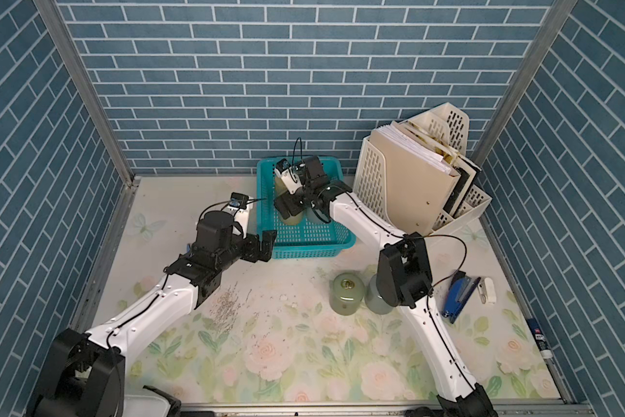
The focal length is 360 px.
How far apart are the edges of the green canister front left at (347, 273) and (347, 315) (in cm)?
11.3
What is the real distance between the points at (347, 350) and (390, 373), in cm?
10.7
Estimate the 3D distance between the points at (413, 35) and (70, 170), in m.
0.958
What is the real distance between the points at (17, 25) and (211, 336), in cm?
81.2
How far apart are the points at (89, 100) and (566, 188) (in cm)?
126.5
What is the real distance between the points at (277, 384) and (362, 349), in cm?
22.2
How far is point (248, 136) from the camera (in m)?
1.157
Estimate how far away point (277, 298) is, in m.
0.950
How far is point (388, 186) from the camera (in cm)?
95.7
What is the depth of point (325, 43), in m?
0.924
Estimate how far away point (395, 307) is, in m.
0.683
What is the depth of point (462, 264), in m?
0.668
